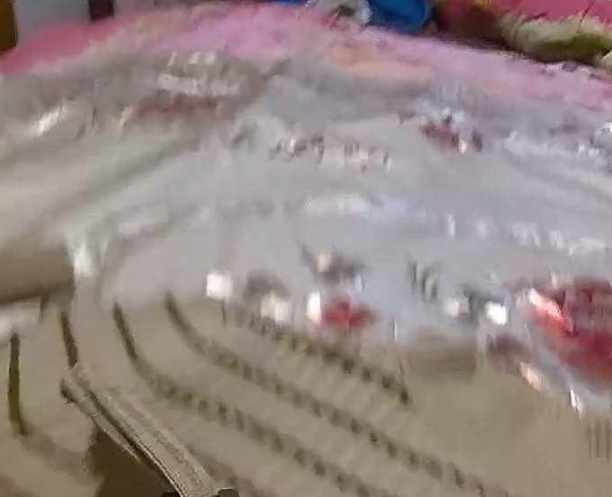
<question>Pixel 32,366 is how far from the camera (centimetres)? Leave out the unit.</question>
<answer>26.6</answer>
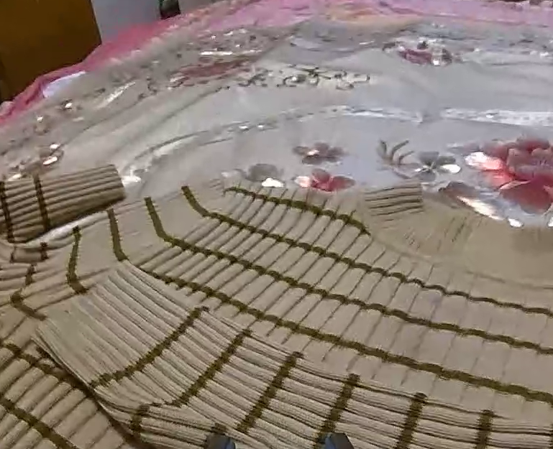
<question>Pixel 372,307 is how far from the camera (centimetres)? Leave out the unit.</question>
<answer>24.3</answer>
